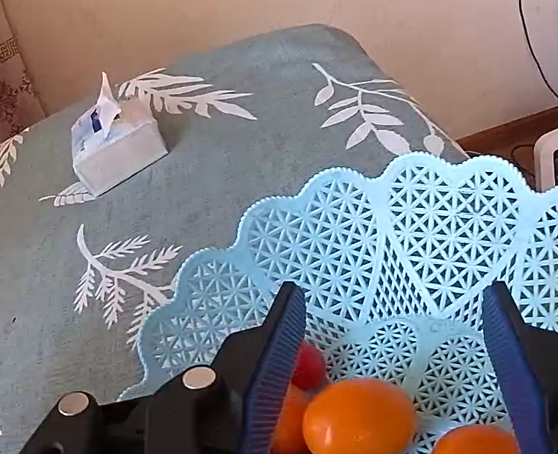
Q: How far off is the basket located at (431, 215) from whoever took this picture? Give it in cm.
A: 20.2
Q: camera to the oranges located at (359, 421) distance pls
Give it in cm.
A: 14.2
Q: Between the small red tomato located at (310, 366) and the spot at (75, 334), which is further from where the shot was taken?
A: spot at (75, 334)
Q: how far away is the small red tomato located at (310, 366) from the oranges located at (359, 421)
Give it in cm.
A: 5.0
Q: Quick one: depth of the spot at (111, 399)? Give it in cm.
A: 23.7
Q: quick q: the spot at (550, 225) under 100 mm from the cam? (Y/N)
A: N
